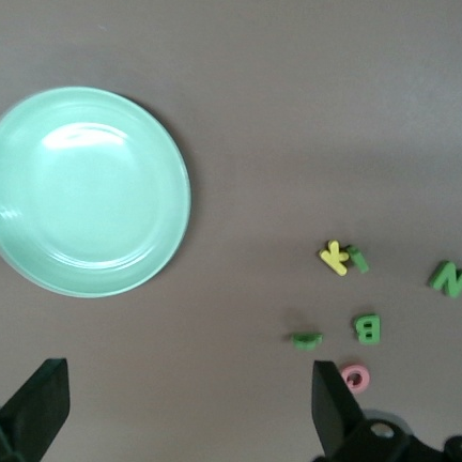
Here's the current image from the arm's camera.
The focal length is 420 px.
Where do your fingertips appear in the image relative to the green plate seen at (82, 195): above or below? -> Below
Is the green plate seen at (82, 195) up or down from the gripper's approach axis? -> Up
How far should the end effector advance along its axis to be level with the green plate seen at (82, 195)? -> 25.0 cm
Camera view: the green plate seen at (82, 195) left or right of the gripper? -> Left
